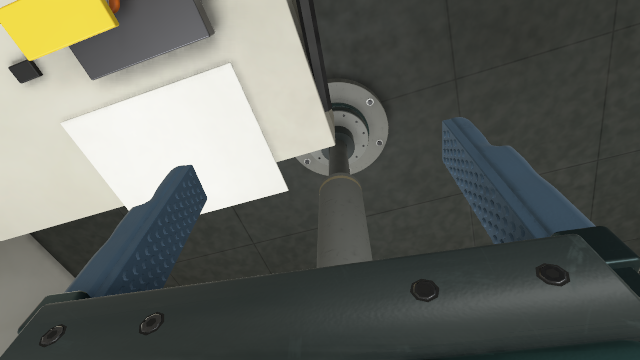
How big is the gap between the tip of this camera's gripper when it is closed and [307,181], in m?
1.269

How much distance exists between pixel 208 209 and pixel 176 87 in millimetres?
196

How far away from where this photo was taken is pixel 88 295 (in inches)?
3.55

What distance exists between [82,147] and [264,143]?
26.1 centimetres

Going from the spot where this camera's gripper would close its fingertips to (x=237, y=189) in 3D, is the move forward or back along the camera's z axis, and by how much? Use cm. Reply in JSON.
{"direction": "forward", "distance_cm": 36.1}

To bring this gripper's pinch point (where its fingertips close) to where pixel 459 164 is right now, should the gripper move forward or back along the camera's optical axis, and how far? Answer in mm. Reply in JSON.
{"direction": "back", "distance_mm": 26}

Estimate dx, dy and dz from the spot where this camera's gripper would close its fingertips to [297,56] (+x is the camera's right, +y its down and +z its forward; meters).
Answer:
(-0.026, -0.143, 0.259)

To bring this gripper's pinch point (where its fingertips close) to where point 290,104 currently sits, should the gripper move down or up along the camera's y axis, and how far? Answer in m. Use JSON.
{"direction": "up", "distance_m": 0.091}

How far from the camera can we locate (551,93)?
1.203 meters

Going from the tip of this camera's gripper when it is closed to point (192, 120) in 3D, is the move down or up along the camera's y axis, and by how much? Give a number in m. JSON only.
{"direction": "up", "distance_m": 0.072}

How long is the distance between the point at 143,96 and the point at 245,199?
199 mm

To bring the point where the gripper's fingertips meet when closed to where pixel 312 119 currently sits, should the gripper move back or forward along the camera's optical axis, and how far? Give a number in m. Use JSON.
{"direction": "forward", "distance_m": 0.302}

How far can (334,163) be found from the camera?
1.000 m

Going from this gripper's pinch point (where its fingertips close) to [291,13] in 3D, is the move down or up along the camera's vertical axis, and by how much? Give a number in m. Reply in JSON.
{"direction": "up", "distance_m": 0.184}

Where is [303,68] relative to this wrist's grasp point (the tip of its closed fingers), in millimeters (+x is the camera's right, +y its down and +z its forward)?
(-19, -131, 266)

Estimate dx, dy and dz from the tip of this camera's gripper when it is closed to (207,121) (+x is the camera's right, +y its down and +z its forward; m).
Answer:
(-0.151, -0.071, 0.303)

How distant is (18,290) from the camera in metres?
1.499

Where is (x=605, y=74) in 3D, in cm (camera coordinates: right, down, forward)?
(98.8, -36.5, 116.5)

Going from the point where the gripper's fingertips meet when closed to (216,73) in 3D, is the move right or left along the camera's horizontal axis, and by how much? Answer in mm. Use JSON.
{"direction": "left", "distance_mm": 128}

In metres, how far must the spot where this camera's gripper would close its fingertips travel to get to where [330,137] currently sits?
0.320
